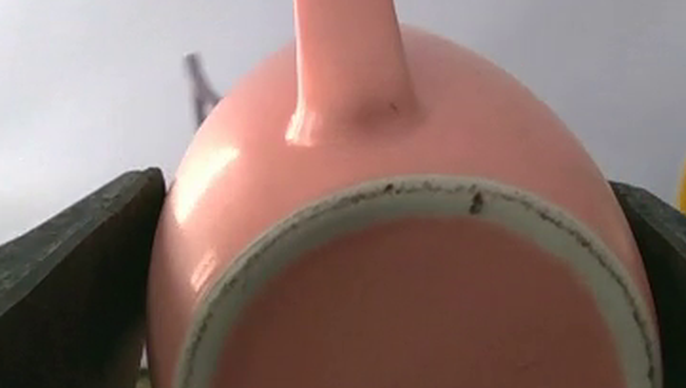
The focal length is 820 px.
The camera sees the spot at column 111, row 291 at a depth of 11.4cm.
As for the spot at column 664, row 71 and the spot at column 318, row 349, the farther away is the spot at column 664, row 71.
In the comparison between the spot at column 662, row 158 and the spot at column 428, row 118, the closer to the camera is the spot at column 428, row 118.
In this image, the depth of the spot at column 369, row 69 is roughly 9.7cm.
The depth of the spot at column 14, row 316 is 8.8cm.
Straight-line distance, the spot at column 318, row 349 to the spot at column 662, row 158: 83.1cm.
